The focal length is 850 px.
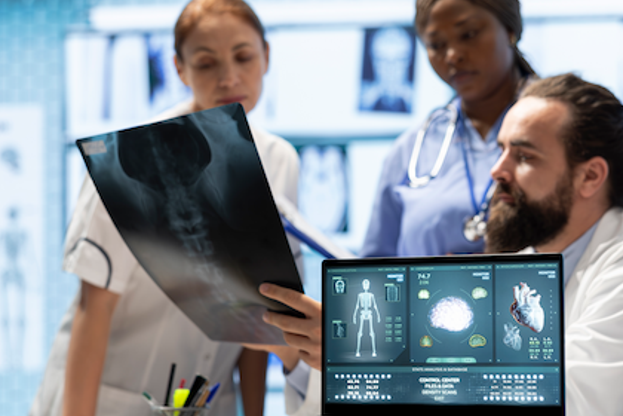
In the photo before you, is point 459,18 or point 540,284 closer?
point 540,284

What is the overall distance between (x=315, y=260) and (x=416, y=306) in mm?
2027

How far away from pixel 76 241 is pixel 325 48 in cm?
166

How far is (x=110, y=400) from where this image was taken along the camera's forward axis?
182cm

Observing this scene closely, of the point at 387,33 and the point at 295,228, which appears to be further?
the point at 387,33

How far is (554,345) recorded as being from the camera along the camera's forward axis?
1048mm

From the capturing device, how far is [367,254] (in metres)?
2.22

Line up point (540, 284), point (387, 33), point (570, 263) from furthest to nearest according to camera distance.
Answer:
point (387, 33), point (570, 263), point (540, 284)

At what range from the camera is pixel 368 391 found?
112 cm

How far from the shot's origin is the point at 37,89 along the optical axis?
3302 millimetres

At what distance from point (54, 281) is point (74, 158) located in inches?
18.7

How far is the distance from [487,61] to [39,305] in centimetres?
203

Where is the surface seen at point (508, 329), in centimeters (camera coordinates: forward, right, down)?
(107, 25, 15)

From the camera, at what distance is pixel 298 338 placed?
1.31 metres

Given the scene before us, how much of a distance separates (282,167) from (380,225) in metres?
0.39

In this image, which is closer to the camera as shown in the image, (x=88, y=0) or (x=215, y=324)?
(x=215, y=324)

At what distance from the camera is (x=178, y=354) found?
6.06 feet

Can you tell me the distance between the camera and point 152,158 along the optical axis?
131 cm

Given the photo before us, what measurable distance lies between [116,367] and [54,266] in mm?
1509

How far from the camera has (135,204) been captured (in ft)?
4.55

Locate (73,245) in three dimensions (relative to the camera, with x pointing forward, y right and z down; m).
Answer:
(1.74, -0.48, 0.08)

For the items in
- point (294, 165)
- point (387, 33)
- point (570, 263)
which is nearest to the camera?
point (570, 263)

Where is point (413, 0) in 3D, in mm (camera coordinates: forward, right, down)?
(3114, 372, -756)
